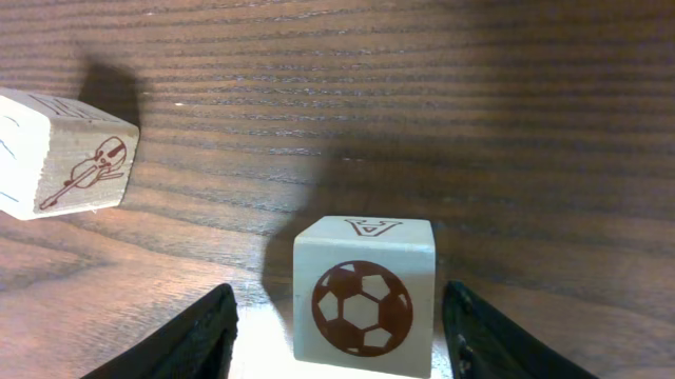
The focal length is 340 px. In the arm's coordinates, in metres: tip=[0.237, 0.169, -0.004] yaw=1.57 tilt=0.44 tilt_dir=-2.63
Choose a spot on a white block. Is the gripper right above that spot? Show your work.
White block: at (364, 257)
Spot straight below the gripper: (333, 313)
Gap right in the picture ≈ 0.011 m
Gap up in the picture ≈ 0.021 m
Picture right, in the arm's axes = (cos(yaw), sin(yaw)) = (cos(1.57), sin(1.57)) = (0.001, 1.000)
Picture up, in the arm's axes = (-sin(yaw), cos(yaw)) = (-1.000, 0.001)
Move = gap right × picture right + gap up × picture up = 0.011 × (0.001, 1.000) + 0.021 × (-1.000, 0.001) = (-0.021, 0.011) m
Goal = tip + move = (0.237, 0.169) + (-0.021, 0.011) = (0.216, 0.180) m
Distance to move = √((-0.021)² + 0.011²) = 0.024 m
Lined up (within 0.02 m)? 0.024 ≥ 0.02, so no
